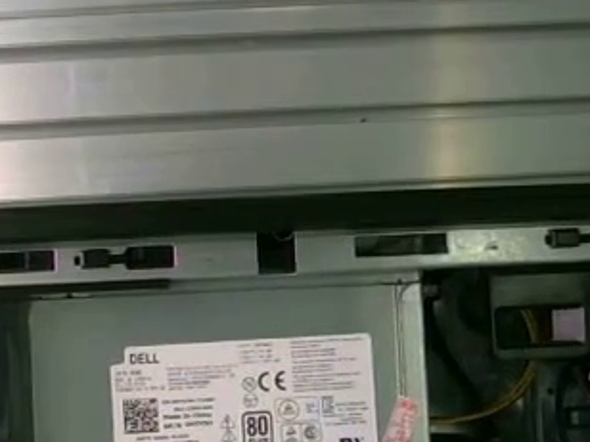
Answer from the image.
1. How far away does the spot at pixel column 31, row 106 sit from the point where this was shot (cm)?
Maybe 37.8 cm.
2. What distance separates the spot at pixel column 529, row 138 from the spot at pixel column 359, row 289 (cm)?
Roughly 21.9 cm in a straight line.
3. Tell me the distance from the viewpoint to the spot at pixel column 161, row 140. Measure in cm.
Roughly 38.5 cm from the viewpoint.
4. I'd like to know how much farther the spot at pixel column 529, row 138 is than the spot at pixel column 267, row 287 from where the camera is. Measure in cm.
About 19.0 cm further away.
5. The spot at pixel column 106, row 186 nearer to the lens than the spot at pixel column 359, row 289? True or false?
False.
